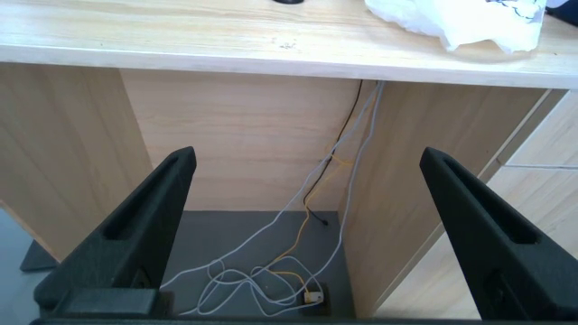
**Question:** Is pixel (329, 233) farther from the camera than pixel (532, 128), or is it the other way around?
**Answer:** pixel (329, 233)

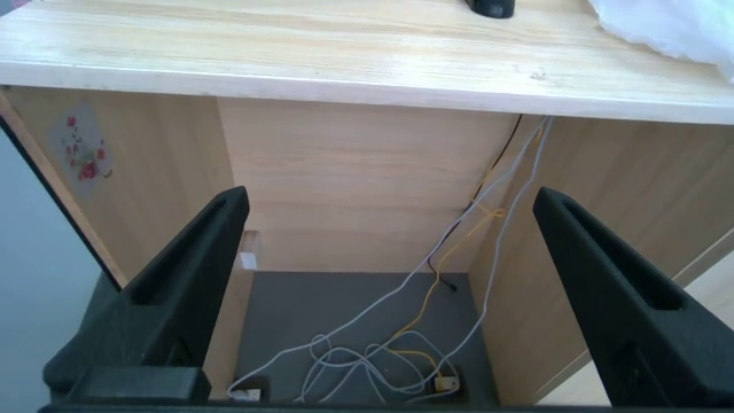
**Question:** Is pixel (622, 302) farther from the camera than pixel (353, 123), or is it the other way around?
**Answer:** pixel (353, 123)

